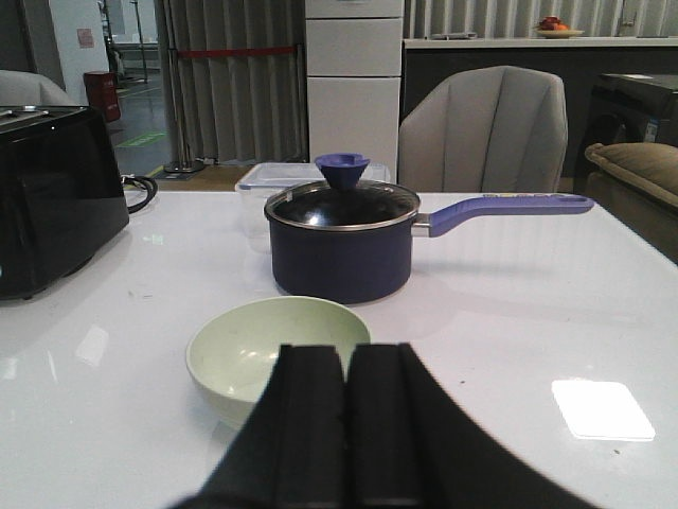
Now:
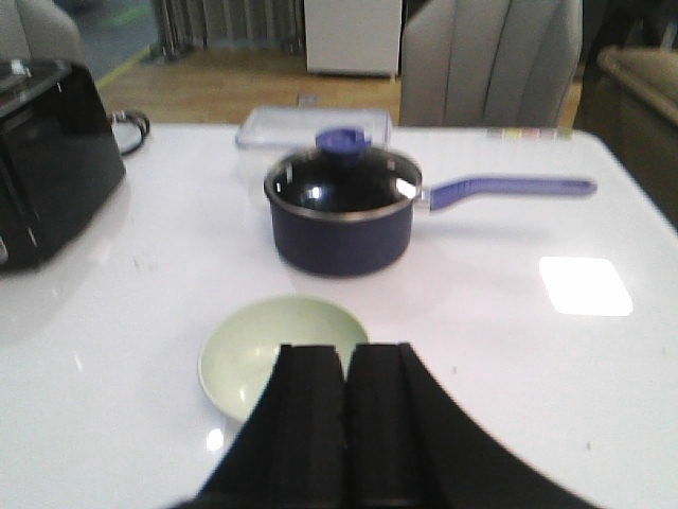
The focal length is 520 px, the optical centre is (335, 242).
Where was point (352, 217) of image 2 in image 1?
[351, 228]
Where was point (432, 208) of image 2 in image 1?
[431, 233]
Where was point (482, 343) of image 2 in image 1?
[491, 355]
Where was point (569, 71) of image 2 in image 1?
[558, 160]
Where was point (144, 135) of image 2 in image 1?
[151, 194]
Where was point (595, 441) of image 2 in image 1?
[623, 442]
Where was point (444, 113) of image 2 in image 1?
hidden
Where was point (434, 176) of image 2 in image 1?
hidden
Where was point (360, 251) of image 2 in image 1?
[360, 270]
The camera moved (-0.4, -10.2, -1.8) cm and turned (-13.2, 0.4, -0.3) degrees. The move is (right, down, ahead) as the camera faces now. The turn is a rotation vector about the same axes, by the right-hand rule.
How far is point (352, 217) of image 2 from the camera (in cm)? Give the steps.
Same point in image 1: (351, 228)
Lens distortion: small
With the camera's turn undone = (351, 228) rotated by (13.2, -0.4, 0.3) degrees = (348, 105)
Shift in y = 105 - 217 = -112 px
Pixels from centre = 105 - 242 = -137 px
Depth = (focal length × move down - pixels from centre × move ahead) / shift = (520 × (-10.2) - (-137) × (-1.8)) / (-112) = (-5304 - 246.6) / (-112) = -5550.6 / (-112) = 49.6 cm
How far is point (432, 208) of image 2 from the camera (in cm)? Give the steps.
Same point in image 1: (431, 233)
Lens distortion: small
With the camera's turn undone = (431, 233) rotated by (13.2, -0.4, 0.3) degrees = (431, 111)
Shift in y = 111 - 208 = -97 px
Pixels from centre = 111 - 242 = -131 px
Depth = (focal length × move down - pixels from centre × move ahead) / shift = (520 × (-10.2) - (-131) × (-1.8)) / (-97) = (-5304 - 235.8) / (-97) = -5539.8 / (-97) = 57.1 cm
